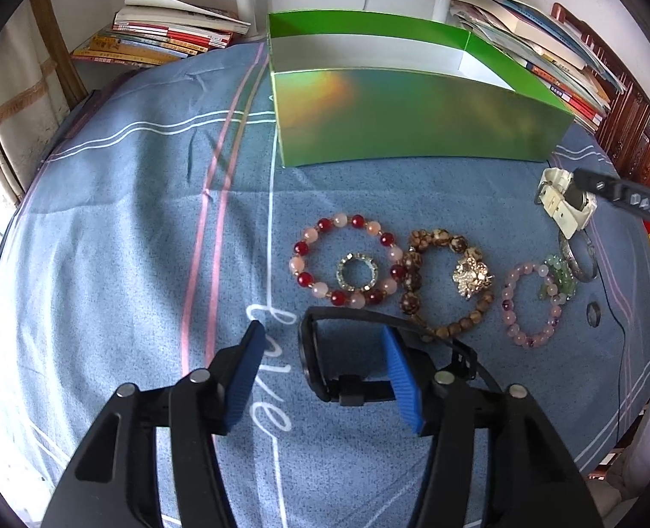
I need the actual distance from the spot at pixel 443,117 to the spot at pixel 415,170, not the on-screen one. Answer in a sentence.
distance from the spot at pixel 443,117 to the spot at pixel 415,170 is roughly 4.6 cm
Work out how far the spot at pixel 415,170 is from the camera's viewpoint. Answer in a sentence.
The distance from the camera to the spot at pixel 415,170 is 17.5 cm.
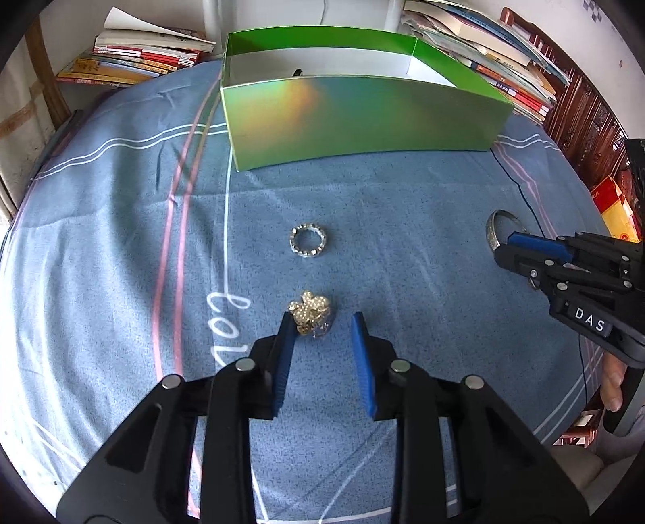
I need the actual distance from the spot at pixel 145,352 to the spot at pixel 475,154, not the on-screen one. Answer in a sentence.
distance from the spot at pixel 145,352 to the spot at pixel 475,154 is roughly 33.7 cm
Work out how far the spot at pixel 306,424 is from the camera's viewpoint. Answer in a sentence.
The distance from the camera to the spot at pixel 306,424 is 10.3 cm.
